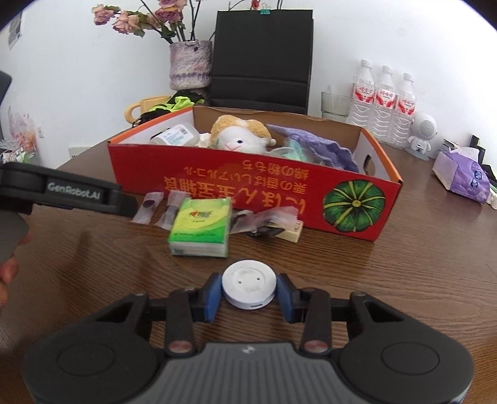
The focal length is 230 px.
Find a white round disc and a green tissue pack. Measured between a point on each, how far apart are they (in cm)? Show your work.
White round disc: at (249, 282), depth ≈ 14.2 cm
Green tissue pack: at (201, 227), depth ≈ 19.4 cm
Gap across the image ≈ 5.3 cm
Depth gap = 19.4 - 14.2 = 5.2 cm
Total distance = √(gap across the image² + depth gap²) = √(5.3² + 5.2²) = 7.4 cm
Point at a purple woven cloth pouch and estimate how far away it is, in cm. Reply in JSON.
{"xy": [335, 156], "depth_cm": 22.8}
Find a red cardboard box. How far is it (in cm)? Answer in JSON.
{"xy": [335, 201], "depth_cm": 20.0}
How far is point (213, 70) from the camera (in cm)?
50.0
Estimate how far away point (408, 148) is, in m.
0.52
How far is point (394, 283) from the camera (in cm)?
17.4
